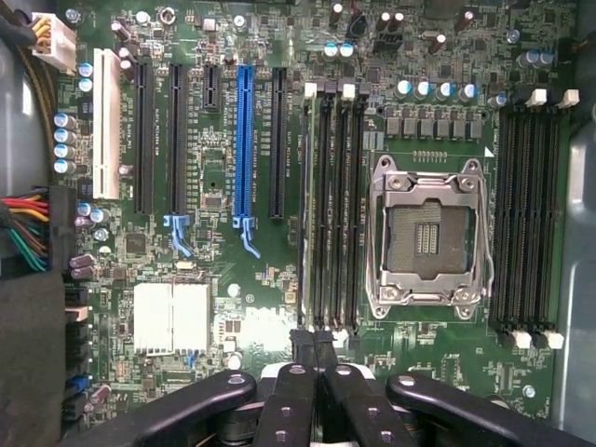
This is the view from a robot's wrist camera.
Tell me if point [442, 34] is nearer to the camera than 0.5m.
Yes.

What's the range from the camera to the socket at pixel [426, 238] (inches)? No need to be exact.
9

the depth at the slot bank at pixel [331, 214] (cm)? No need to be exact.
23

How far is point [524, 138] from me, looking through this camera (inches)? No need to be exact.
9

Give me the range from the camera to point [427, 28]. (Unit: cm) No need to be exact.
23

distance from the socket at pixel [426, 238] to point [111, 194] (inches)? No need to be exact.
8

